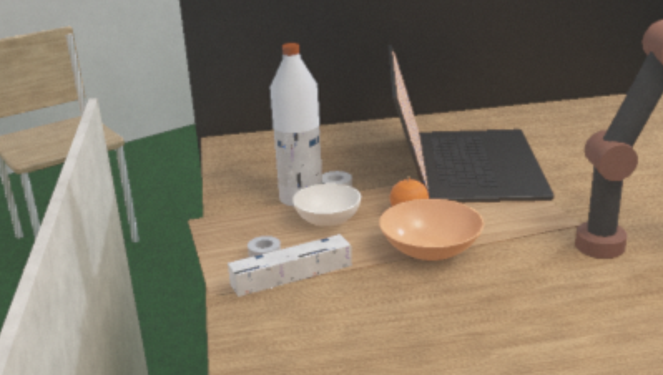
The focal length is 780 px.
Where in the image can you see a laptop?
[471,158]

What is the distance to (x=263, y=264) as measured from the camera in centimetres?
126.2

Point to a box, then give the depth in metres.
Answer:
(289, 264), 1.272 metres

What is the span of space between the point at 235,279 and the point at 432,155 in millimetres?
634

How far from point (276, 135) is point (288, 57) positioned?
6.01 inches

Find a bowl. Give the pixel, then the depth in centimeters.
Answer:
(431,228), 141.3 centimeters

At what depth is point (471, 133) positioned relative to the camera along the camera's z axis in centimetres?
181.6

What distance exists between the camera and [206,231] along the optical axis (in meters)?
1.463

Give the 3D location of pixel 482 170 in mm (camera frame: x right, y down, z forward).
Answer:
(312, -36, 1628)

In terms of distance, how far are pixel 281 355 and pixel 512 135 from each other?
0.908m

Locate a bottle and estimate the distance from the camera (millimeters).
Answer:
[294,126], 1469 millimeters

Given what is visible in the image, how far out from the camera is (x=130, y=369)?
1.888 metres

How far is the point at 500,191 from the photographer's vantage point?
1.532m

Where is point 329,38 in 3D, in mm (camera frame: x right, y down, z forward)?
(-4, -353, 1866)

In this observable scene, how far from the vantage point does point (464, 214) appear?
4.572ft

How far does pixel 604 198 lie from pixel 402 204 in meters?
0.340

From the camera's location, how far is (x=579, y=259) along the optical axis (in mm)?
1317

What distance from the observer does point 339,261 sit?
1.311 m
